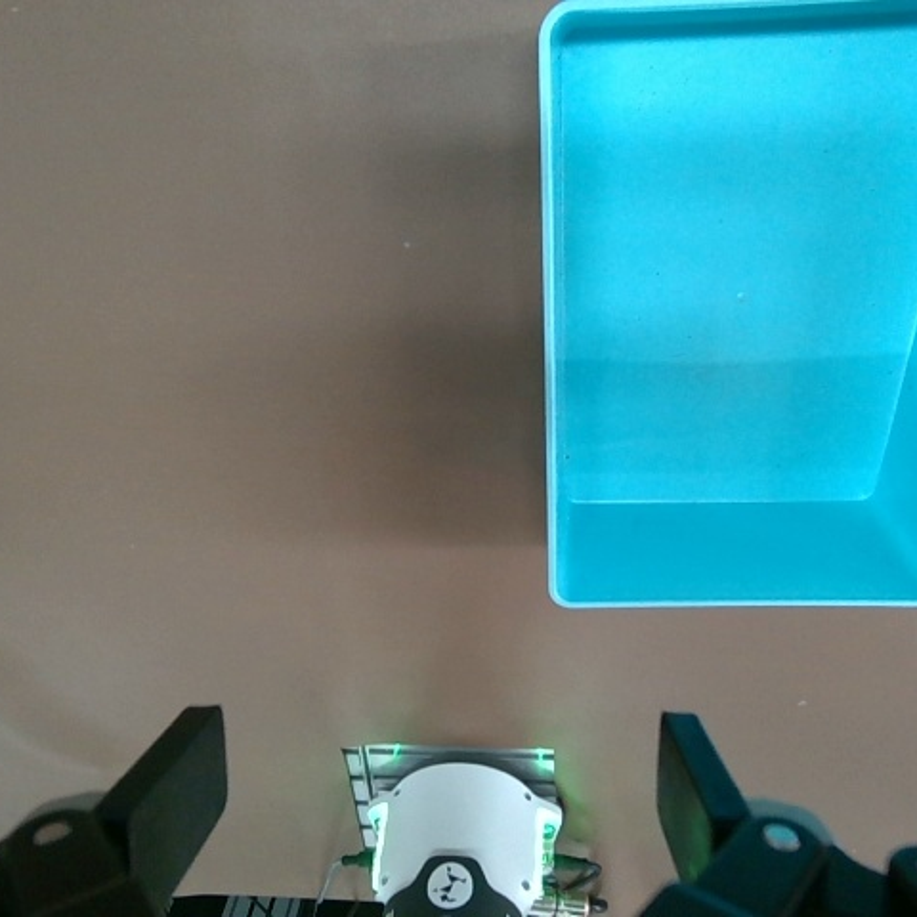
How far are the pincers' tips from the rectangular turquoise plastic bin seen at <818, 205>?
a: 15.1 inches
b: 24.2 inches
a
